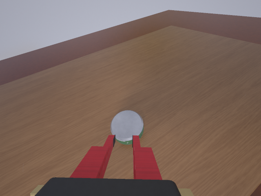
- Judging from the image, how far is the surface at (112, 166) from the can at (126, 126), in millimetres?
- Estimated: 92mm.
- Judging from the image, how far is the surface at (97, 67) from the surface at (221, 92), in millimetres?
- Estimated: 520mm.
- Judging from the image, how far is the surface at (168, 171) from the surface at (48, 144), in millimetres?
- Estimated: 316mm.
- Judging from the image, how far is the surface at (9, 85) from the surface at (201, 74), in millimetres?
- Estimated: 920mm.
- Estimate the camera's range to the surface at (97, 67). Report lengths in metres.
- Close to 0.526m.
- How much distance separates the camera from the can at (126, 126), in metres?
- It's 0.249m away.
